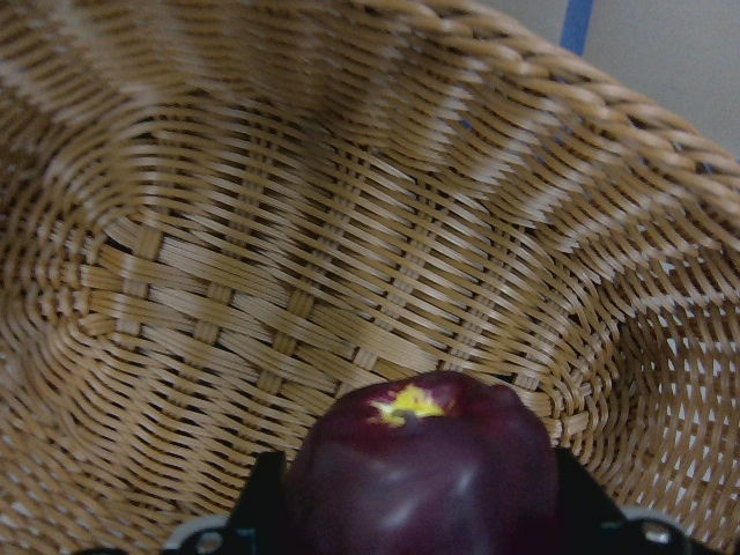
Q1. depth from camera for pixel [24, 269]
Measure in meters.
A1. 0.196 meters.

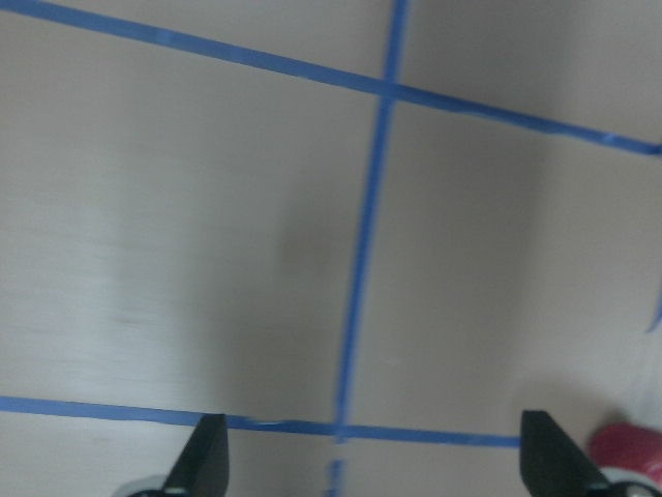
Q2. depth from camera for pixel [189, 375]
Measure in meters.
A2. 0.316 meters.

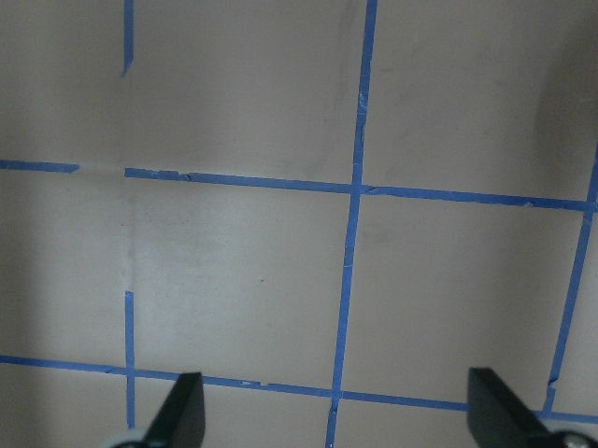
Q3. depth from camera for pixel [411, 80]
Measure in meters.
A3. 0.426 meters.

